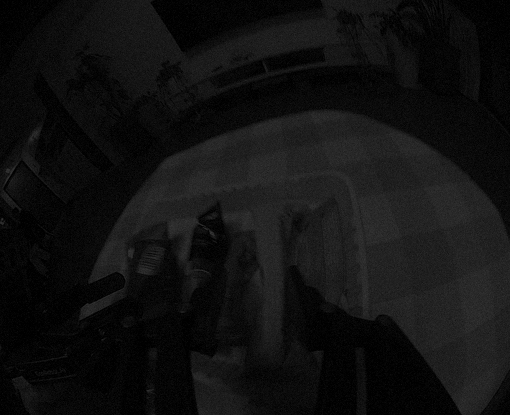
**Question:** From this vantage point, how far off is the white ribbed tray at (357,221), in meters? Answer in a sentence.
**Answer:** Relative to the camera, the white ribbed tray at (357,221) sits at a depth of 0.14 metres.

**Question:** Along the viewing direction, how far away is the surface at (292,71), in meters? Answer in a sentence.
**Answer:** The camera sees the surface at (292,71) at a depth of 1.24 metres.

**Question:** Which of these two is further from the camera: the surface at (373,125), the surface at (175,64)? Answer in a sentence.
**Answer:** Between the surface at (373,125) and the surface at (175,64), the greater distance from the camera belongs to the surface at (175,64).

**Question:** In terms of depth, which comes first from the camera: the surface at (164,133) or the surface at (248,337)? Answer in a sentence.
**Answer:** Of the surface at (164,133) and the surface at (248,337), the shallower in depth is the surface at (248,337).

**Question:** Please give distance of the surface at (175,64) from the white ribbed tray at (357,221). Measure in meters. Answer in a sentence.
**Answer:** The straight-line distance between the surface at (175,64) and the white ribbed tray at (357,221) is 2.08 metres.

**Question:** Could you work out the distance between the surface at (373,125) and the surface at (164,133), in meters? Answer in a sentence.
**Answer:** The distance from the surface at (373,125) to the surface at (164,133) is 2.09 metres.

